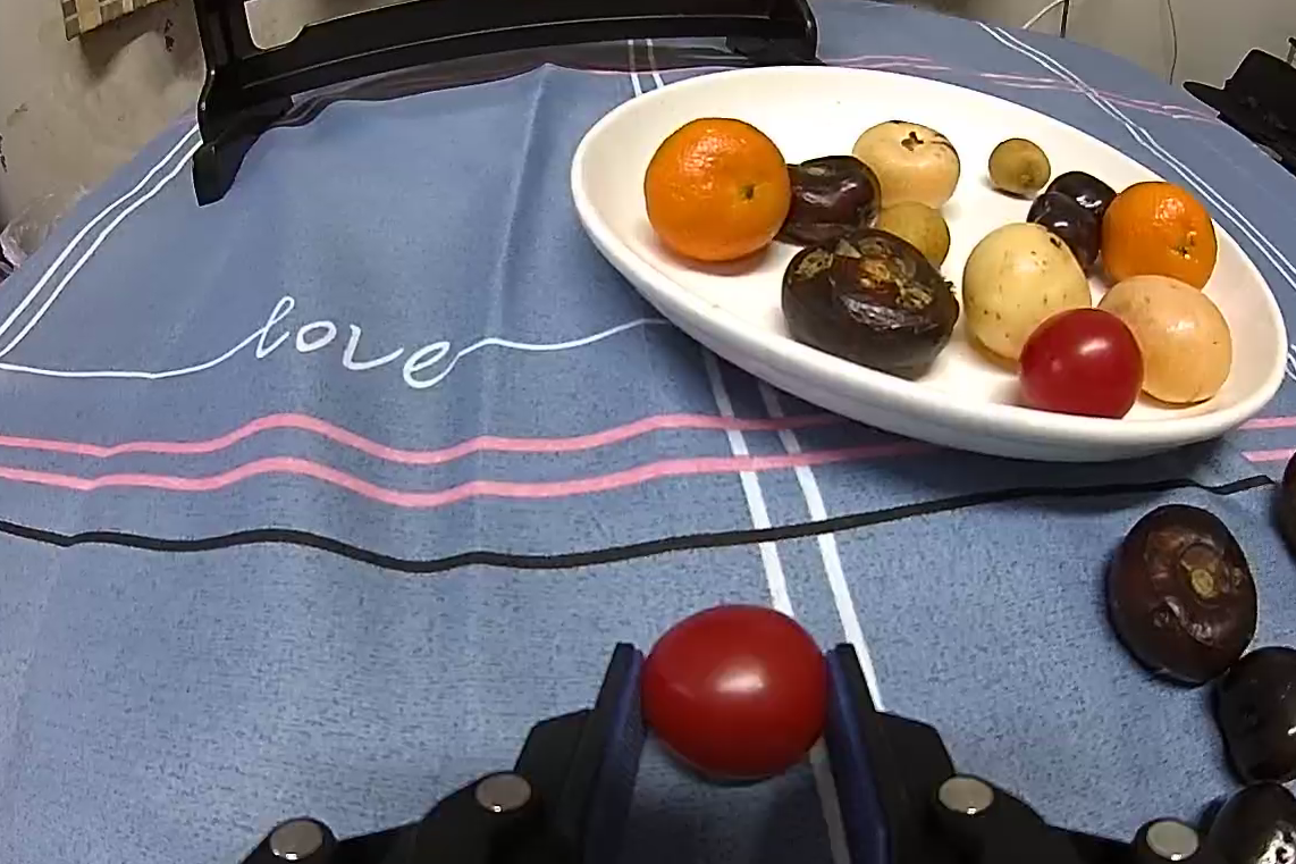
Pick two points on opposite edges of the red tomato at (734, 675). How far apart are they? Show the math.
Actual span ≈ 3.0 cm
Edge pixels: (734, 604), (734, 781)
Span in pixels = 781 - 604 = 177 px
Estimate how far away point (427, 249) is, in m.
0.218
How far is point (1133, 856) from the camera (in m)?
0.065
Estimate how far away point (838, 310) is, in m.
0.168
